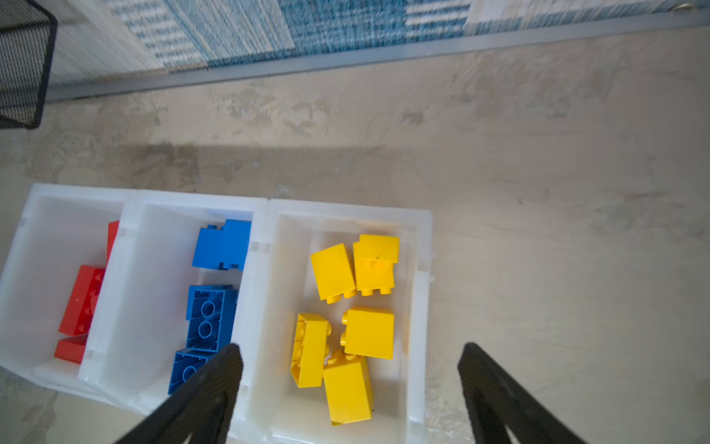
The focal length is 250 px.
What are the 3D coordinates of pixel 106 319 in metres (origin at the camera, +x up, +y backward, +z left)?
(-0.075, -0.197, 0.194)

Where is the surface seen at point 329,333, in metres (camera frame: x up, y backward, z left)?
(-0.094, -0.218, 0.019)

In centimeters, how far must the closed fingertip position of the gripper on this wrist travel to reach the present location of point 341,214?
10.0

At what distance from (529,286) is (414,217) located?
13.8 cm

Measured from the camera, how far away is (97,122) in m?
0.352

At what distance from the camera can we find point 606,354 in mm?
203

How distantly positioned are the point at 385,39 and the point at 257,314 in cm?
32.3

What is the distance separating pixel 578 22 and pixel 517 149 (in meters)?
0.169

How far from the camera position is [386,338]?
20.2 cm

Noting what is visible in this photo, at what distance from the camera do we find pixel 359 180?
26.8 centimetres

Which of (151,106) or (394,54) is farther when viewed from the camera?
(151,106)

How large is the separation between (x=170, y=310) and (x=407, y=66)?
34.7cm

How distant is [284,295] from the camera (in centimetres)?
20.8

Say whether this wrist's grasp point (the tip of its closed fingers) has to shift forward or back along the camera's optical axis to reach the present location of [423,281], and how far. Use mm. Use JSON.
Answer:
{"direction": "forward", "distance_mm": 69}

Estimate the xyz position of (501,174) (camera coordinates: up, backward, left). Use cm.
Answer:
(4.0, -24.5, -14.7)

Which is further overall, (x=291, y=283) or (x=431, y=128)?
(x=431, y=128)

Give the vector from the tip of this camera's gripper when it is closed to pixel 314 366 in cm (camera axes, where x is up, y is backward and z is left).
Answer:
(-6.4, -11.2, 3.0)

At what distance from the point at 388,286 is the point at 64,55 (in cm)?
52.6

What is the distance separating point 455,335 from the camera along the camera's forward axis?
0.735ft

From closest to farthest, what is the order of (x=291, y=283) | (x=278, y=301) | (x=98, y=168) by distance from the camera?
(x=278, y=301)
(x=291, y=283)
(x=98, y=168)

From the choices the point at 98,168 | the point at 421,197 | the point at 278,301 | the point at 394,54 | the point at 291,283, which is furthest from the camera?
the point at 98,168

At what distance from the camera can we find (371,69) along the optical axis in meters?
0.294

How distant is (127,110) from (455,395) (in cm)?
51.0

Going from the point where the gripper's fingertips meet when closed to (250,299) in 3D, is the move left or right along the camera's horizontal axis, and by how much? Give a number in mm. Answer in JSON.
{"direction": "left", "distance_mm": 71}

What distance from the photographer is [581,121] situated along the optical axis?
9.56 inches

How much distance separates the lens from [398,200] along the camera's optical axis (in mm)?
257

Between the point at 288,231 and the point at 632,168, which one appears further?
the point at 632,168
